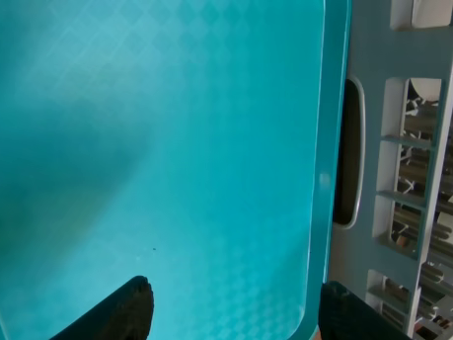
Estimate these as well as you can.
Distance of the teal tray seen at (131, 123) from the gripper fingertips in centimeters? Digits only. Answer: 15
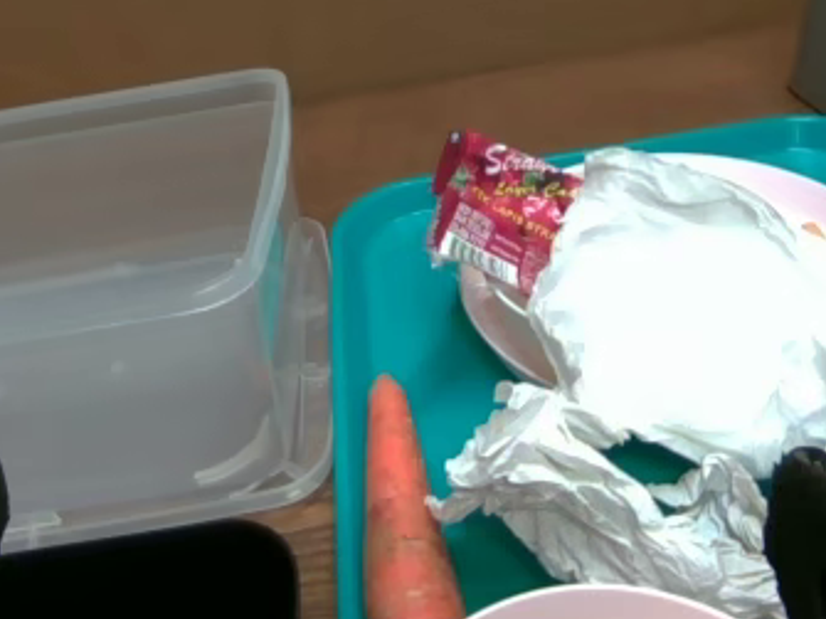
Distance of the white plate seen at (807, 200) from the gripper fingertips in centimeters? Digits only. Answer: 35
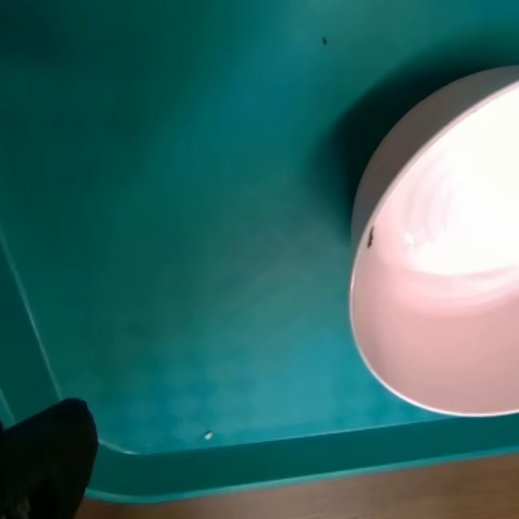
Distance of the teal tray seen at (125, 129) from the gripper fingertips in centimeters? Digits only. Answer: 11
